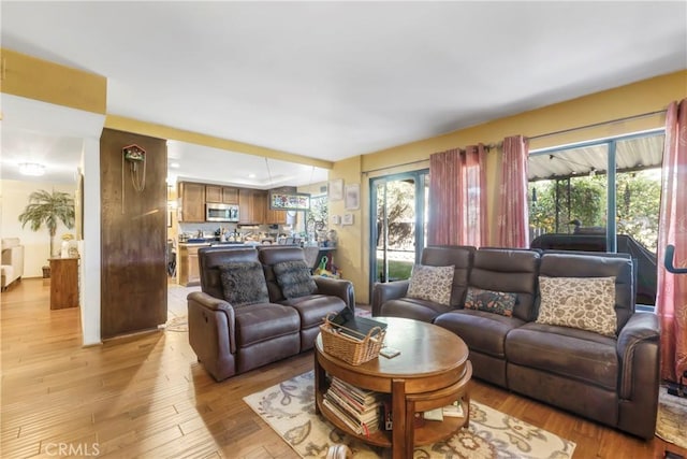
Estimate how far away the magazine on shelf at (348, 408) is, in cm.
160.4
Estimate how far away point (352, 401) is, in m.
1.615
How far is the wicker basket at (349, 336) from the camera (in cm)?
162.2
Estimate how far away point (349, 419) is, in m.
1.586
